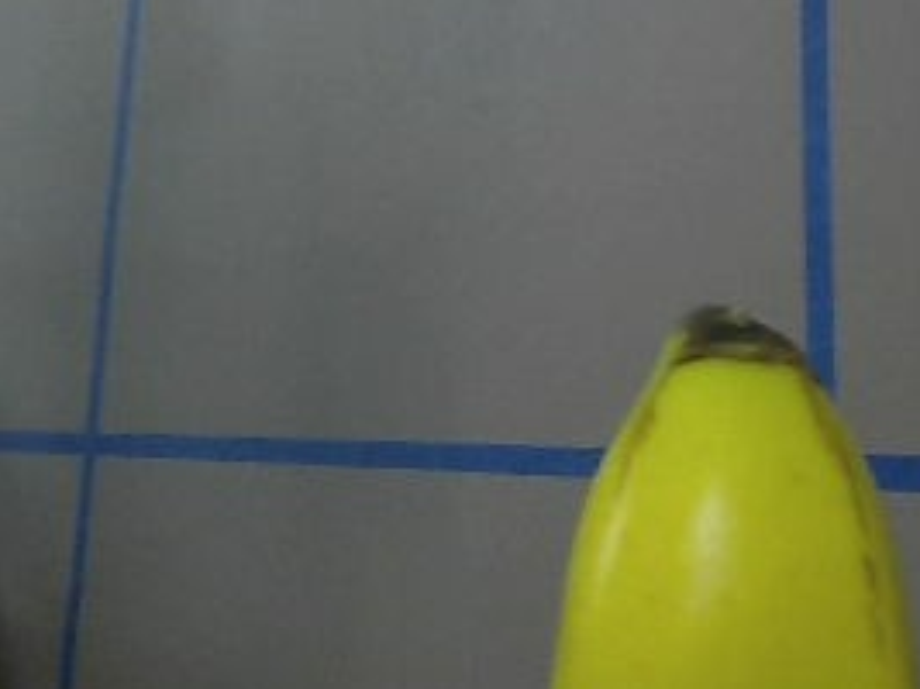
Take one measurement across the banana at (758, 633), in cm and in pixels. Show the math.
Physical size: about 3.3 cm
Endpoints: (559, 633), (907, 633)
Size in pixels = 907 - 559 = 348 px
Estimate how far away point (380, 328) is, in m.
0.602
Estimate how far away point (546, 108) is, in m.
0.564
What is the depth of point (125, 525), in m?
0.693
